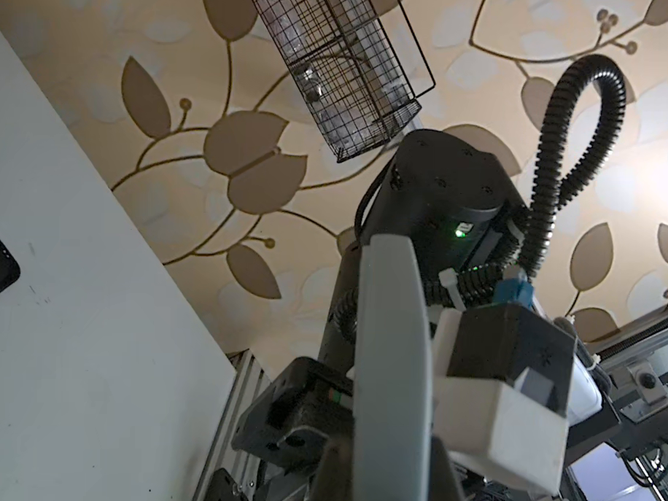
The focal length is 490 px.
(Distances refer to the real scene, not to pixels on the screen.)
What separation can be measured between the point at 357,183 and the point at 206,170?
22.9cm

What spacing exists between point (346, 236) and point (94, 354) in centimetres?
36.9

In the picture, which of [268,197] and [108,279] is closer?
[108,279]

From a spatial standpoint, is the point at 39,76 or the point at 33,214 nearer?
the point at 33,214

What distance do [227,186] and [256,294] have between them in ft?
0.577

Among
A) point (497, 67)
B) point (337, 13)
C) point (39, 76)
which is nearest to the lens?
point (337, 13)

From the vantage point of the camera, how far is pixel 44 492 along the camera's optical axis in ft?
1.531

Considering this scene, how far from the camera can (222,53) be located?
2.243 ft

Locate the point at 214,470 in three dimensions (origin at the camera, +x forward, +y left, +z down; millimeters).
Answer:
(664, 143, 250)

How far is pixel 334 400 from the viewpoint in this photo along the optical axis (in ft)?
0.689

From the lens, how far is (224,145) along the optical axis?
0.736 meters

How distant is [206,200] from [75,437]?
0.353 m

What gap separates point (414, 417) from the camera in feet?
0.254

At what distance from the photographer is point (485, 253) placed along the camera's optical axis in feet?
0.833

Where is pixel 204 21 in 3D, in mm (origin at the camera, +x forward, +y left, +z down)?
(669, 178, -299)

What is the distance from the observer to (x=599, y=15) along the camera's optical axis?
620 millimetres

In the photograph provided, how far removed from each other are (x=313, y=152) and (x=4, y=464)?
0.474 m

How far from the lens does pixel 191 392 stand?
2.254 ft

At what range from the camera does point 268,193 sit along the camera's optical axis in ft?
2.497

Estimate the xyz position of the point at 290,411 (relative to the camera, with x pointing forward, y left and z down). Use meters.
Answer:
(0.217, 0.017, 0.061)

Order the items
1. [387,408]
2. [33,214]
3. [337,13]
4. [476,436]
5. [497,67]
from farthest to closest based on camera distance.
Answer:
1. [497,67]
2. [337,13]
3. [33,214]
4. [476,436]
5. [387,408]

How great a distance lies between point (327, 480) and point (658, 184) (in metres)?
0.819

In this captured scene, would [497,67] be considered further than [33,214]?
Yes
